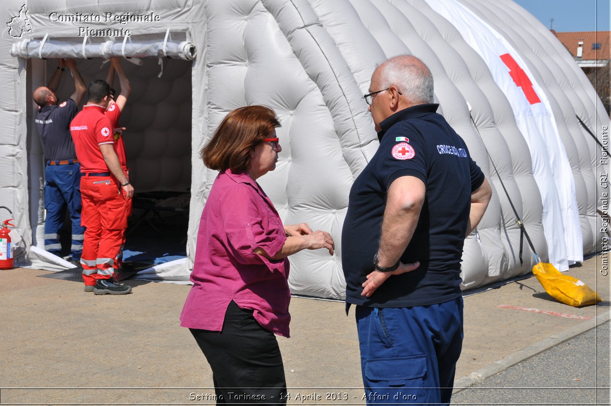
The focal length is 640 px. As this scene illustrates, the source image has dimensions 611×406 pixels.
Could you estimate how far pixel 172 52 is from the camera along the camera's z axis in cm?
646

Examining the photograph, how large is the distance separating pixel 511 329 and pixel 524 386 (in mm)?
1420

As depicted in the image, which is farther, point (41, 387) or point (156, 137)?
point (156, 137)

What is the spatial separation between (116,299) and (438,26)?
4.92 m

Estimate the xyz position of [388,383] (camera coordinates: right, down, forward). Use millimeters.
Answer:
(312, 678, 2412)

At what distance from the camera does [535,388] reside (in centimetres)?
397

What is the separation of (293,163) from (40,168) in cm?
332

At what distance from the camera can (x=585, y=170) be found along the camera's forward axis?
8.93m

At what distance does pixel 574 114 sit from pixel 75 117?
6.85m

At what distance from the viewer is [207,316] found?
2607 mm

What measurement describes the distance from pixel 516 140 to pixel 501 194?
2.62 ft

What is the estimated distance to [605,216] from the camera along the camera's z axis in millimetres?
8719

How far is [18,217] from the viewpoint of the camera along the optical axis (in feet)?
24.2

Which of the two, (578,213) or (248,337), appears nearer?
(248,337)

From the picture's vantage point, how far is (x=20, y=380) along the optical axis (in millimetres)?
3932

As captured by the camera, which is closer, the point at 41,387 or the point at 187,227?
the point at 41,387

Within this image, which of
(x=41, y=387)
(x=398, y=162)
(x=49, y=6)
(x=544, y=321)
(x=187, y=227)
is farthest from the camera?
(x=187, y=227)

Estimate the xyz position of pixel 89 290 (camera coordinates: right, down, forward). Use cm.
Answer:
(-214, 87, 635)

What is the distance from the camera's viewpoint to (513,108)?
25.6 ft

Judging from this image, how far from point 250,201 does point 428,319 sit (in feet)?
2.76

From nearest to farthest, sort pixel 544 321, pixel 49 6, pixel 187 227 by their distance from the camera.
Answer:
pixel 544 321 → pixel 49 6 → pixel 187 227

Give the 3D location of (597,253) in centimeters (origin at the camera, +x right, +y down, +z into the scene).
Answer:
(407, 70, 893)

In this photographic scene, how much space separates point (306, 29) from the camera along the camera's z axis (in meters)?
6.00
